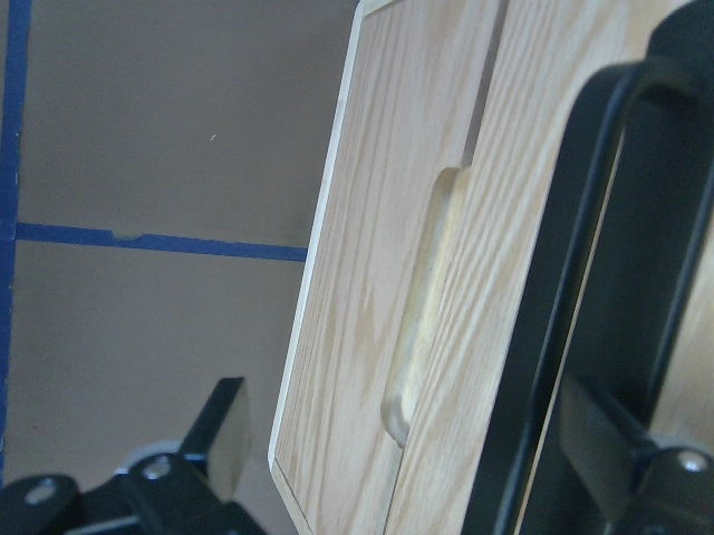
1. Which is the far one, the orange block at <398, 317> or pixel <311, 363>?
Not visible
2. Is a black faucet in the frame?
No
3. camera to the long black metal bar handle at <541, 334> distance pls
12.7 centimetres
